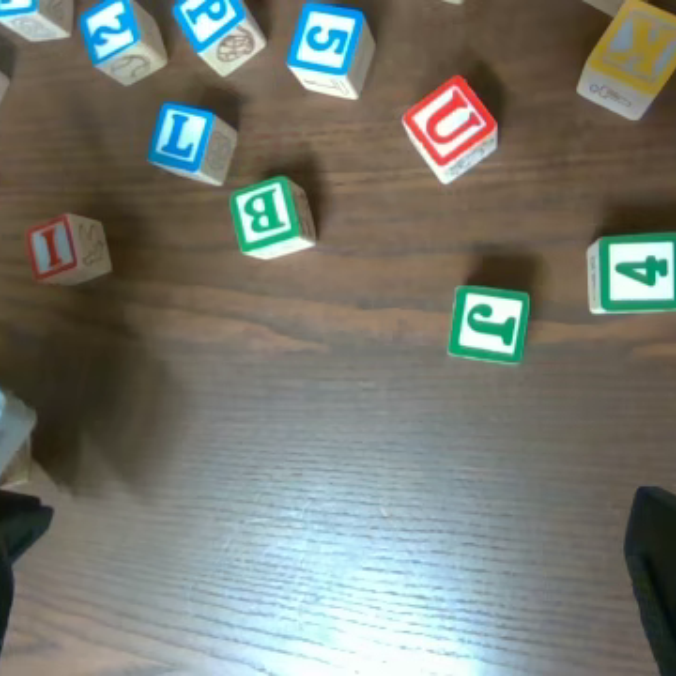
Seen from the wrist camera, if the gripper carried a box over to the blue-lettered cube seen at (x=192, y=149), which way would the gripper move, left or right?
Left.

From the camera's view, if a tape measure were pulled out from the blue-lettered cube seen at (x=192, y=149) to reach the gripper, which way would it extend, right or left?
Right.

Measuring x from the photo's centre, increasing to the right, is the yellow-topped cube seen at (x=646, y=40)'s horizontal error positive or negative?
Positive.

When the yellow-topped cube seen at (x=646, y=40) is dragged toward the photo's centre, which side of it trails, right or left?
Right.

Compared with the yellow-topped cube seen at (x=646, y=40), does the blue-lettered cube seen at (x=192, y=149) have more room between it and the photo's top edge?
Yes.

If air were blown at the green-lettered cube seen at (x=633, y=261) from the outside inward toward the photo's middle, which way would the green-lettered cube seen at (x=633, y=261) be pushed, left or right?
Left.

